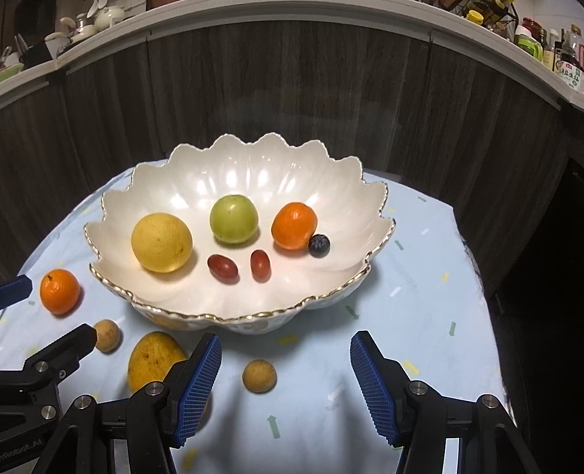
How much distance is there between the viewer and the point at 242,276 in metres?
0.228

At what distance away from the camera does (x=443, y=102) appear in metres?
0.407

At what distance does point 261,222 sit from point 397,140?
0.369 m

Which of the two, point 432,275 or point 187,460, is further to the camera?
point 432,275

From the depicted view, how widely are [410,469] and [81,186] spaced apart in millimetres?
1011

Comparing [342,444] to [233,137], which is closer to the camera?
[342,444]

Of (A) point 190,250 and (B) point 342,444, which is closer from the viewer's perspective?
(B) point 342,444

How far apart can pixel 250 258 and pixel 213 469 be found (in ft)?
0.565

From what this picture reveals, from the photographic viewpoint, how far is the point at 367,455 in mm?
116

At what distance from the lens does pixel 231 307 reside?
0.199 meters

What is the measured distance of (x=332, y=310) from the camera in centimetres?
20.7

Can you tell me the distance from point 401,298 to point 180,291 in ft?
0.642

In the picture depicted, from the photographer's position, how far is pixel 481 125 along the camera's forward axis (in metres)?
0.406

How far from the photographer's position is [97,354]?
157 millimetres

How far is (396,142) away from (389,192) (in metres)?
0.204

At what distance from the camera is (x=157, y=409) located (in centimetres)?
5.9

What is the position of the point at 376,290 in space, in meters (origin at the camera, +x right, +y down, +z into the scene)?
(0.076, 0.047, 0.224)

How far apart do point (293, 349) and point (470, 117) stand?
543 mm

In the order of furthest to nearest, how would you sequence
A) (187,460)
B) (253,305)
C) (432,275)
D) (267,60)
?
(267,60), (432,275), (253,305), (187,460)

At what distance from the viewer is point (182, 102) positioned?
507mm

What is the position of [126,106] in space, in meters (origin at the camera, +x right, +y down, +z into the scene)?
(-0.418, -0.352, 0.519)

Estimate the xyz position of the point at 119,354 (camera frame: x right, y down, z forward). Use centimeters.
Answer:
(-13.9, 9.0, 16.1)

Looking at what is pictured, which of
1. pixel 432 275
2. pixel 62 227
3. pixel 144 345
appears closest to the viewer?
pixel 144 345
